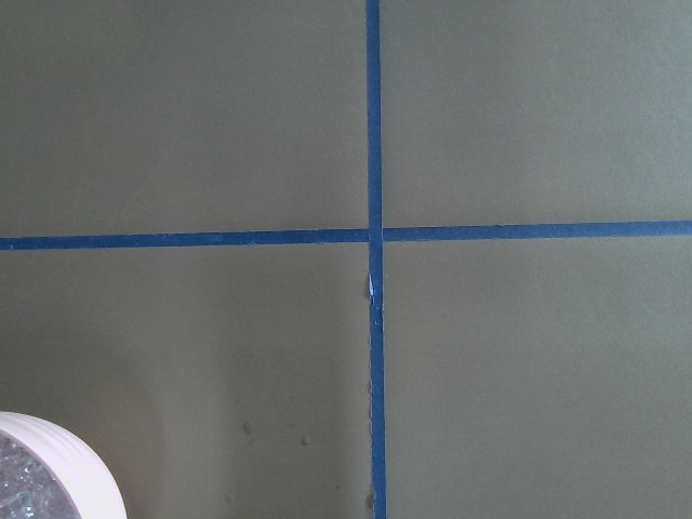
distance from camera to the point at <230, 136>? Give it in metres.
around 0.39 m
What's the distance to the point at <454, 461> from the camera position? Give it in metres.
around 0.36 m
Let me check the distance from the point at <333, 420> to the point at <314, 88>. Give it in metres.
around 0.25 m
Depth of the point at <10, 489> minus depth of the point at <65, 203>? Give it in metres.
around -0.06 m
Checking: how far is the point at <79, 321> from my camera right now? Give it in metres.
around 0.39 m
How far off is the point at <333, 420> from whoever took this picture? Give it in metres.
around 0.37 m
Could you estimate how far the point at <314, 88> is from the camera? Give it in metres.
around 0.38 m
